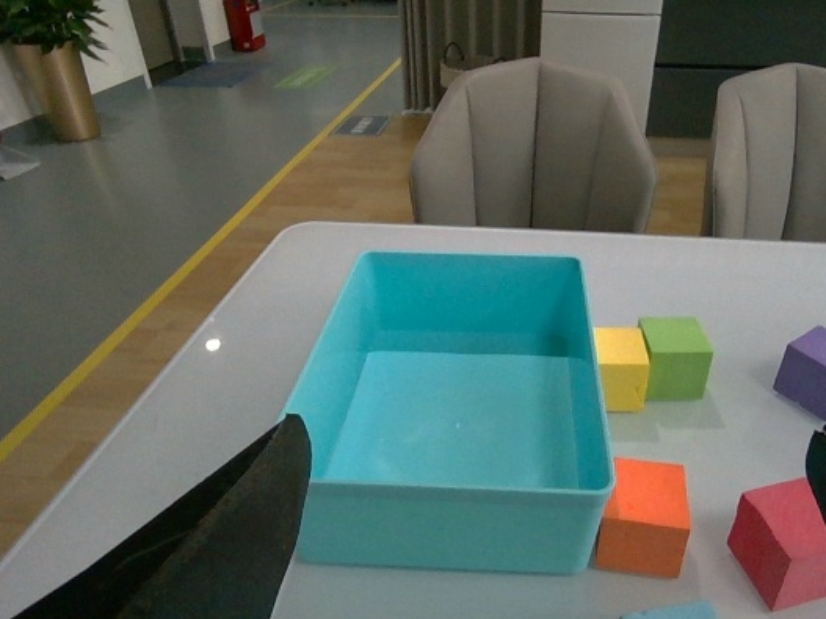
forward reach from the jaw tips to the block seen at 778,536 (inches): 8
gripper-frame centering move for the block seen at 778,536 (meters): 0.18 to the right; 0.27 down
